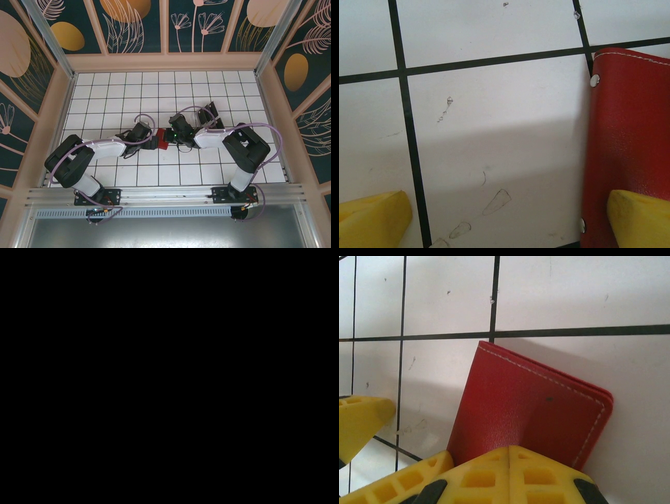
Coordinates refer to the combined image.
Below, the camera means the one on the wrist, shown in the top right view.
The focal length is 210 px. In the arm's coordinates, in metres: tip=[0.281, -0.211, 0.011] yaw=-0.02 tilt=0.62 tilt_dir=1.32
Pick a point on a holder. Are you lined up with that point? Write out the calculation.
Holder: pixel (628, 129)
Spot straight below the gripper: (504, 197)
Offset right in the picture ≈ 0.059 m
Offset up in the picture ≈ 0.033 m
Picture right, in the arm's axes = (cos(yaw), sin(yaw)) = (cos(-0.02), sin(-0.02)) = (1.000, -0.020)
Picture up, in the arm's axes = (-sin(yaw), cos(yaw)) = (0.020, 1.000)
Move = offset right × picture right + offset up × picture up = 0.059 × (1.000, -0.020) + 0.033 × (0.020, 1.000) = (0.060, 0.032) m
Goal = tip + move = (0.281, -0.211) + (0.060, 0.032) = (0.341, -0.179) m
Length of the move = √(0.060² + 0.032²) = 0.068 m
Lined up (within 0.02 m)? 0.068 ≥ 0.02, so no
